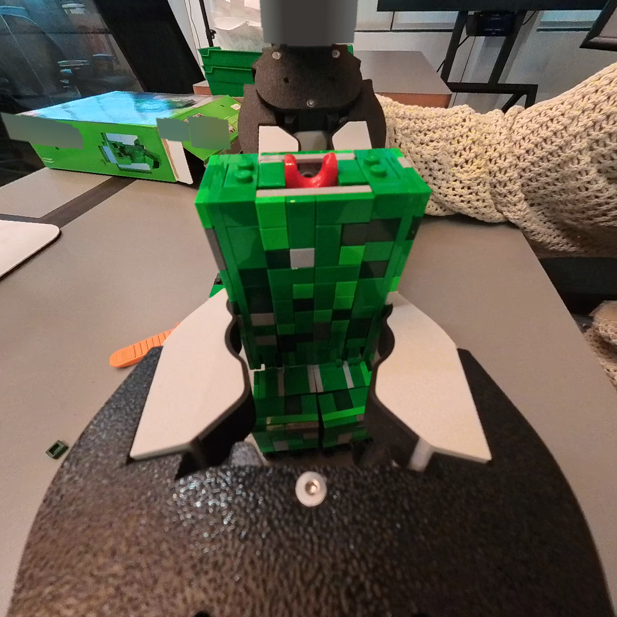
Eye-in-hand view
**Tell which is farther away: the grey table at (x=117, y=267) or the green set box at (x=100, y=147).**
The green set box

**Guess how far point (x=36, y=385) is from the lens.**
188 millimetres

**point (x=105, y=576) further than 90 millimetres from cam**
No

